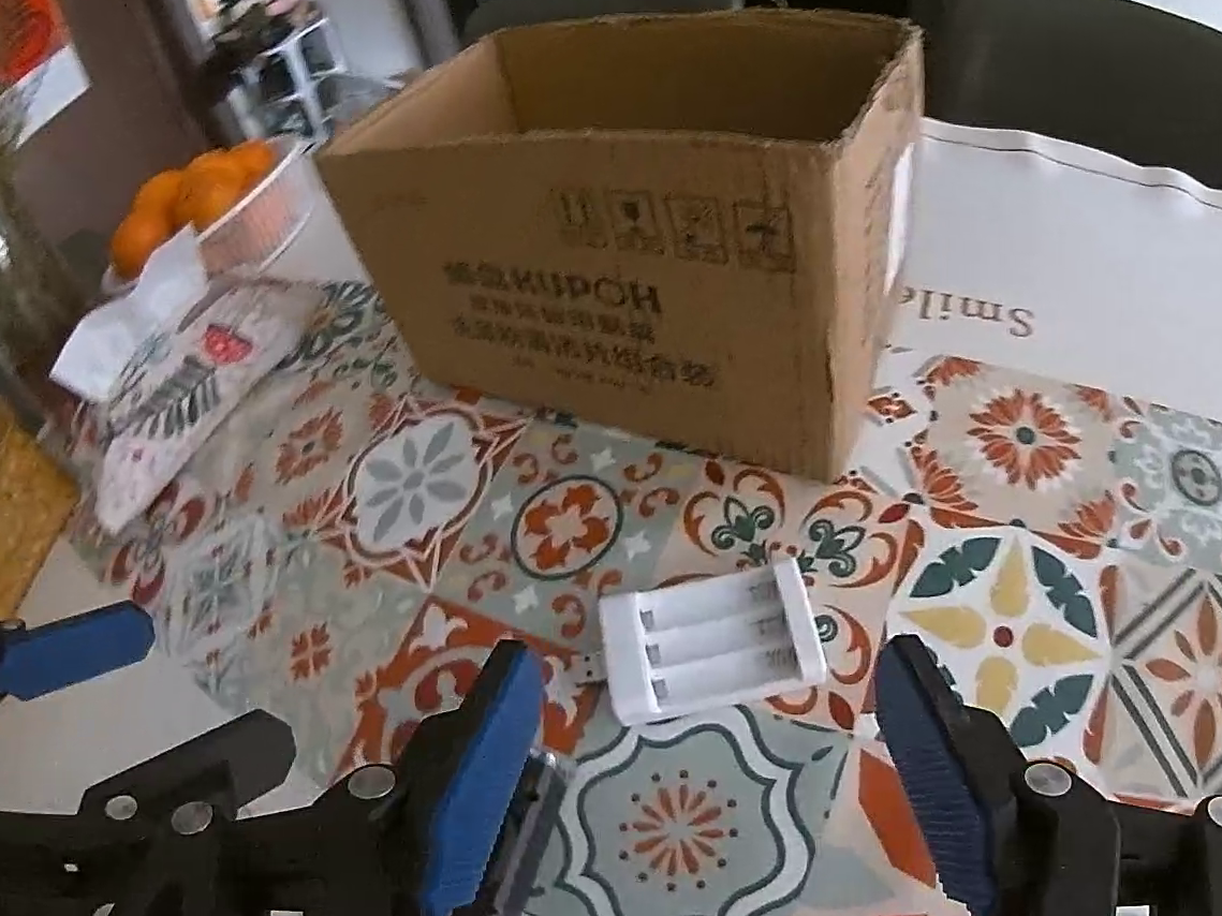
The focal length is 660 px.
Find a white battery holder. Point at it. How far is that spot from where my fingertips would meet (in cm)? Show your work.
Where the fingertips would meet: pixel (710, 662), depth ≈ 12.9 cm
White battery holder: pixel (727, 639), depth ≈ 23.1 cm
Forward = object depth − fingertip depth = 23.1 − 12.9 = 10.2 cm
Right of the fingertips ≈ 0.7 cm
Down from the fingertips ≈ 2.0 cm
Total distance = √(forward² + right² + down²) = √(10.2² + 0.7² + 2.0²) = 10.4 cm
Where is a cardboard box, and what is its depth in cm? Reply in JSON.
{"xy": [632, 223], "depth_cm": 19.6}
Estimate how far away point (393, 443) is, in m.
0.325
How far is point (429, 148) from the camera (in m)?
0.201
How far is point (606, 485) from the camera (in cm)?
29.1
